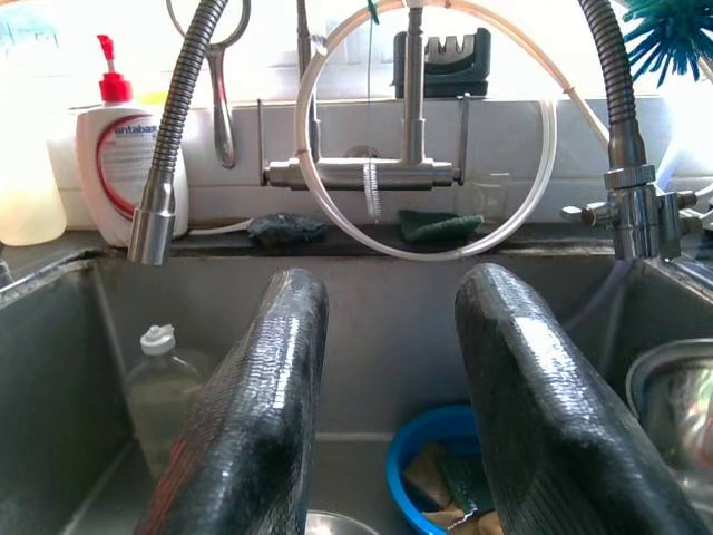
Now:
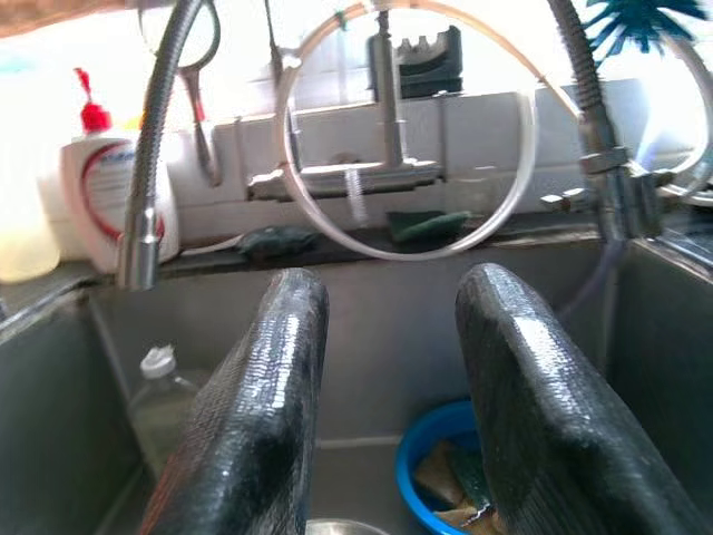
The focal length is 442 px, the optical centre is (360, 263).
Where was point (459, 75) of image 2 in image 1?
[485, 78]
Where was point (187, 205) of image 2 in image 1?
[199, 184]
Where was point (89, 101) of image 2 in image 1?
[111, 70]
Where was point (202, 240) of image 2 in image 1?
[211, 221]
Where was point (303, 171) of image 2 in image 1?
[320, 160]
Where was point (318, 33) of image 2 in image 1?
[349, 24]
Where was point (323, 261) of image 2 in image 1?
[331, 253]
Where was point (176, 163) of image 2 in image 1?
[191, 141]
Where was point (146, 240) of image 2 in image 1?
[162, 215]
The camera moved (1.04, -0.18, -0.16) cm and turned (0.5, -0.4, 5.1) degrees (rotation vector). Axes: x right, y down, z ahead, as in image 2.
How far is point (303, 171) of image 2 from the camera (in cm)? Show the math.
In image 1: (320, 160)
Lens distortion: small
Without the rotation = (320, 160) rotated by (-0.5, 0.4, -5.1) degrees = (314, 168)
Shift in x = 314 − 303 = 11 px
Pixels from centre = 314 − 360 = -46 px
Depth = (focal length × move right − pixels from centre × move ahead) ÷ shift = (442 × 1.04 − (-46) × (-0.16)) ÷ 11 = (459.68 − 7.36) ÷ 11 = 452.32 ÷ 11 = 41.1 cm
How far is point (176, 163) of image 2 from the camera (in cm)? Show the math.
In image 1: (191, 141)
Lens distortion: small
Without the rotation = (191, 141) rotated by (-0.5, 0.4, -5.1) degrees = (185, 161)
Shift in x = 185 − 176 = 9 px, too small to triangulate
Depth by eye ≈ 45.2 cm
